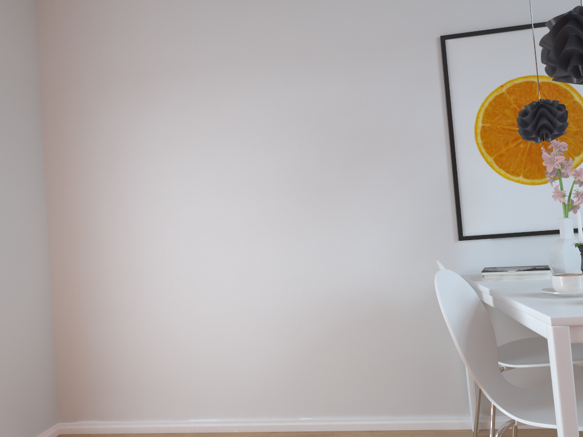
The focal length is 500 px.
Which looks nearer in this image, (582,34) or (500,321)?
(582,34)

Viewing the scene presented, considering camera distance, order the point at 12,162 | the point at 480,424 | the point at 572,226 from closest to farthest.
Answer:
the point at 572,226, the point at 480,424, the point at 12,162

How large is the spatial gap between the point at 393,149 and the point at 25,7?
223 centimetres

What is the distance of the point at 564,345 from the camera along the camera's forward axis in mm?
1265

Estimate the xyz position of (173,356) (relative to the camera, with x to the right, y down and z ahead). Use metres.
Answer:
(-0.56, 0.79, 2.78)

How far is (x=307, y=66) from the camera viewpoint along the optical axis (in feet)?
8.89

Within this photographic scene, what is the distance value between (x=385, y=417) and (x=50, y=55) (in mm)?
2755

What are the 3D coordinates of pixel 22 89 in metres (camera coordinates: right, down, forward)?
(-1.41, -0.69, 2.80)

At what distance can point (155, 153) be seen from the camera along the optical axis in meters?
2.83

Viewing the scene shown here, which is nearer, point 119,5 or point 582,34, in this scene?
point 582,34

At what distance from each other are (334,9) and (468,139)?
985 mm

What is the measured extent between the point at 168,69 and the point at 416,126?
4.58 ft

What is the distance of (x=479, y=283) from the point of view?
6.73ft

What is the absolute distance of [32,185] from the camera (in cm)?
282

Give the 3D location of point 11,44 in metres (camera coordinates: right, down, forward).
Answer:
(-1.44, -0.92, 2.74)

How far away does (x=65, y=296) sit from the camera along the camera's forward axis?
9.50ft

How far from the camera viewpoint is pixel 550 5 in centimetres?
252

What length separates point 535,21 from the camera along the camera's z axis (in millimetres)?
2527

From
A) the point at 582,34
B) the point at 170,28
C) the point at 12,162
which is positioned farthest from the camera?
the point at 170,28

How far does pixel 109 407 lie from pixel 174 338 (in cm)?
55

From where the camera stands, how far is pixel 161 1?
2.86 m

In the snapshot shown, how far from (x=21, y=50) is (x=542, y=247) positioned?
2966 mm
